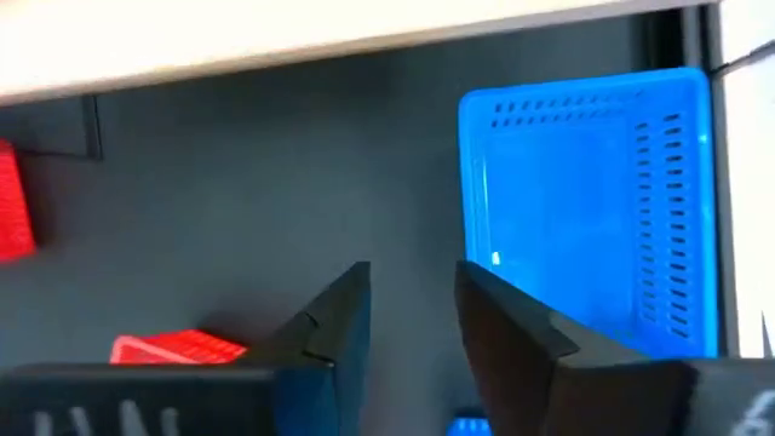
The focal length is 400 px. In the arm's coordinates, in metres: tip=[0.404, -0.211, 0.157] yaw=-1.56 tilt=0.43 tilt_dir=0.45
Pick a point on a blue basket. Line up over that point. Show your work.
Blue basket: pixel (587, 150)
Spot straight below the gripper: (446, 251)
Gap right in the image ≈ 0.091 m
Gap up in the image ≈ 0.066 m
Image right, in the arm's axes = (cos(yaw), sin(yaw)) = (cos(-1.56), sin(-1.56)) = (0.011, -1.000)
Image up, in the arm's axes = (-sin(yaw), cos(yaw)) = (1.000, 0.011)
Move = gap right × image right + gap up × image up = 0.091 × (0.011, -1.000) + 0.066 × (1.000, 0.011) = (0.067, -0.090) m
Goal = tip + move = (0.404, -0.211) + (0.067, -0.090) = (0.471, -0.301) m
Length of the move = √(0.067² + (-0.090)²) = 0.112 m
Lined up to begin with (within 0.02 m)? 0.112 ≥ 0.02, so no
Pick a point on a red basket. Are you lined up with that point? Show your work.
Red basket: pixel (189, 346)
Spot straight below the gripper: (446, 251)
Gap right in the image ≈ -0.175 m
Gap up in the image ≈ -0.066 m
Image right, in the arm's axes = (cos(yaw), sin(yaw)) = (cos(-1.56), sin(-1.56)) = (0.011, -1.000)
Image up, in the arm's axes = (-sin(yaw), cos(yaw)) = (1.000, 0.011)
Move = gap right × image right + gap up × image up = -0.175 × (0.011, -1.000) + (-0.066) × (1.000, 0.011) = (-0.068, 0.174) m
Goal = tip + move = (0.404, -0.211) + (-0.068, 0.174) = (0.336, -0.037) m
Length of the move = √((-0.068)² + 0.174²) = 0.187 m
Lined up (within 0.02 m)? 0.187 ≥ 0.02, so no
